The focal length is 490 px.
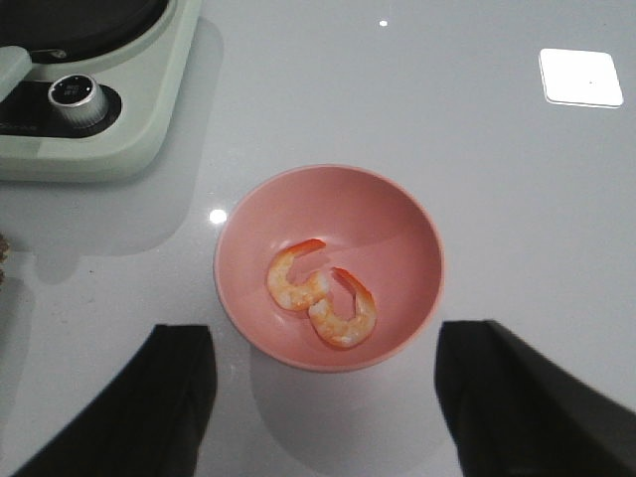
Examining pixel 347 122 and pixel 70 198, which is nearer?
pixel 70 198

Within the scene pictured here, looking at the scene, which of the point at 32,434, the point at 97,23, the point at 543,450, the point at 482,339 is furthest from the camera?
the point at 97,23

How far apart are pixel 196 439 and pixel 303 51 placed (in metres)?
0.425

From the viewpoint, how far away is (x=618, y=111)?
423 millimetres

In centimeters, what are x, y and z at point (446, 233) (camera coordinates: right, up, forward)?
(9.8, -0.5, 36.4)

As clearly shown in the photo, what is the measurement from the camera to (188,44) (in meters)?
0.408

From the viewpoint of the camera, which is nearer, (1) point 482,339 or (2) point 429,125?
(1) point 482,339

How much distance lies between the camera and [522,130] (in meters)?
0.413

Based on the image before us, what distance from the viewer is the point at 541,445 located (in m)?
0.077

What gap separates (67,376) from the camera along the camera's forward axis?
31.2 cm

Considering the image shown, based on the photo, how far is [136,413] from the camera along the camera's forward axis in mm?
78

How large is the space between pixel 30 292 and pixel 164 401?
12.27 inches

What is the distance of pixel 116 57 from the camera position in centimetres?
36.9

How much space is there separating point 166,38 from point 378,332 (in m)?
0.274

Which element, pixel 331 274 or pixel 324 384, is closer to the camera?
pixel 324 384

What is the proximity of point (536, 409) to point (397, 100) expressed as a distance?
38.0cm

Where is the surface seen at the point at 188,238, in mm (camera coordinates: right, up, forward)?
(-94, -8, 363)

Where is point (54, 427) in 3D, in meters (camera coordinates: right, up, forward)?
(-0.157, -0.121, 0.297)

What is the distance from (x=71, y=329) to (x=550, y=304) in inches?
12.66

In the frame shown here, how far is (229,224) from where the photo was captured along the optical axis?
299mm

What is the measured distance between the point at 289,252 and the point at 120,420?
0.865 feet

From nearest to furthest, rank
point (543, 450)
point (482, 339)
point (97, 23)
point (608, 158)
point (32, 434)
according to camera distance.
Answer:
1. point (543, 450)
2. point (482, 339)
3. point (32, 434)
4. point (97, 23)
5. point (608, 158)

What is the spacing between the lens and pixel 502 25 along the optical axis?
0.481 meters
